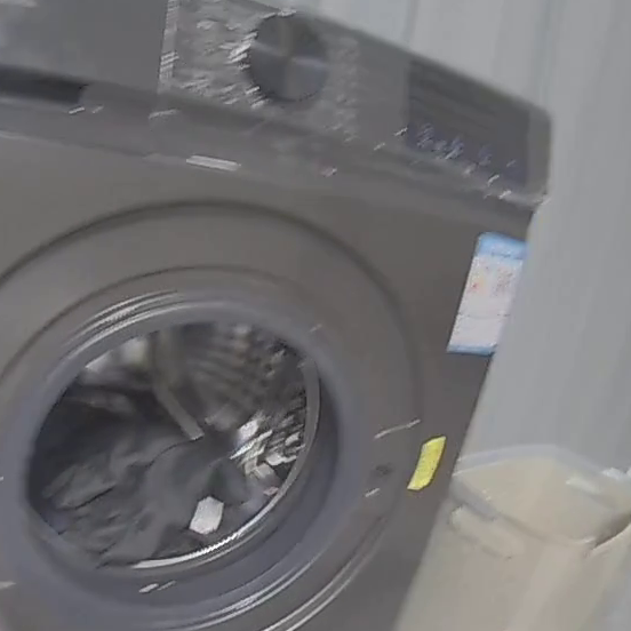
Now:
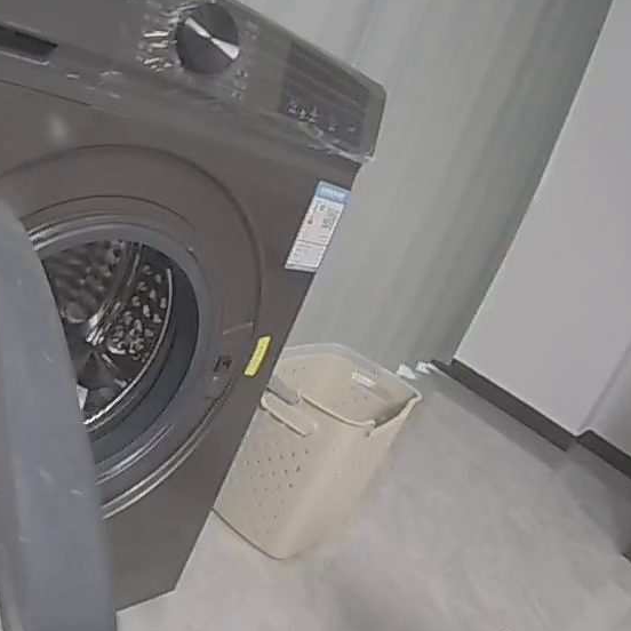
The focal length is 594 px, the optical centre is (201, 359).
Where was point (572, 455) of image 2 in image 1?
out of view
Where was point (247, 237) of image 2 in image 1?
[391, 311]
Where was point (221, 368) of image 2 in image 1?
[379, 479]
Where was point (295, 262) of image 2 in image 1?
[462, 341]
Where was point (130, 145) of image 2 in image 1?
[214, 202]
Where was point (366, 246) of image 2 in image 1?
[577, 328]
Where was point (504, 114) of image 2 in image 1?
out of view
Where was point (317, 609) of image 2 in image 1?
out of view
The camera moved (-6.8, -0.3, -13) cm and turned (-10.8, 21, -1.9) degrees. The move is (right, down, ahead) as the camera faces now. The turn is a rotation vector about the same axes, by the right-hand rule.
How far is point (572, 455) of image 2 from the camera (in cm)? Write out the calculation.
Match in image 1: out of view, so can't triangulate
Depth ≈ 239.3 cm
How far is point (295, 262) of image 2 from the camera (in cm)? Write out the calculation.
Match in image 1: (462, 341)
Lens distortion: too large to triangulate
Depth ≈ 69.8 cm
